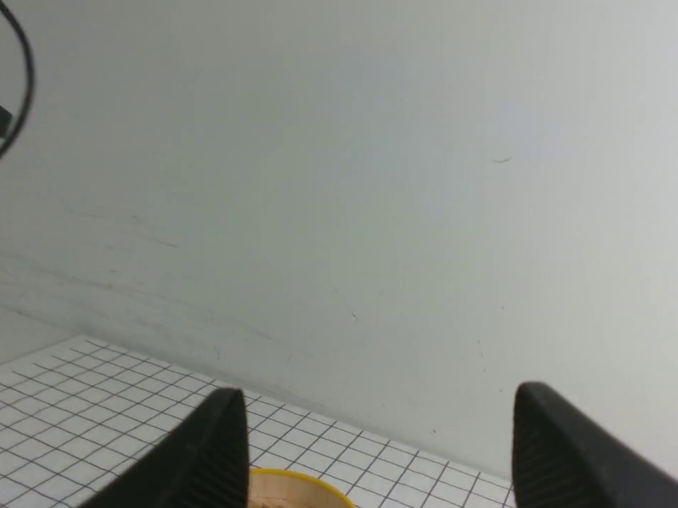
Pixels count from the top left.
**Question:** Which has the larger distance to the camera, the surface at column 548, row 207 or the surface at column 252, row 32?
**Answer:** The surface at column 252, row 32

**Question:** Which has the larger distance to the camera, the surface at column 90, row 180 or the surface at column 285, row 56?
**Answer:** The surface at column 90, row 180

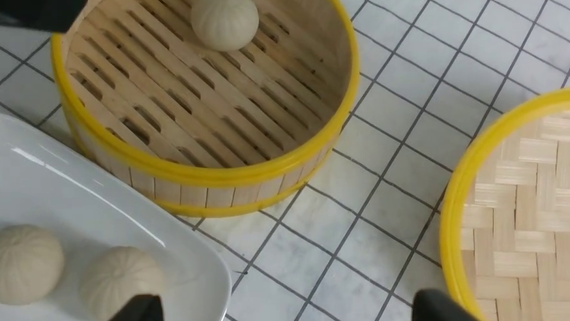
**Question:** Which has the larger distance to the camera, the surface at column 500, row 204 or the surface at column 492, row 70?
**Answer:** The surface at column 492, row 70

